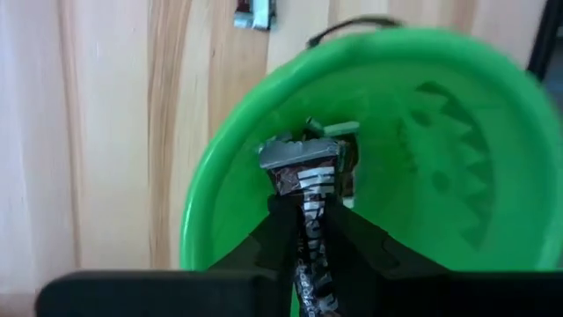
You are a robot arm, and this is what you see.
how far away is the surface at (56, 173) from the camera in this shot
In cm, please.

Approximately 21.4 centimeters.

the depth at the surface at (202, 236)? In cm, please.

Approximately 10.5 centimeters.

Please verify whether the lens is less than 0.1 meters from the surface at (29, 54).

No.

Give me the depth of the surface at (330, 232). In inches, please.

Approximately 3.6 inches.

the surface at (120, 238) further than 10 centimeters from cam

Yes.

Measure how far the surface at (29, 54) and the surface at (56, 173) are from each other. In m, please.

Approximately 0.085 meters.

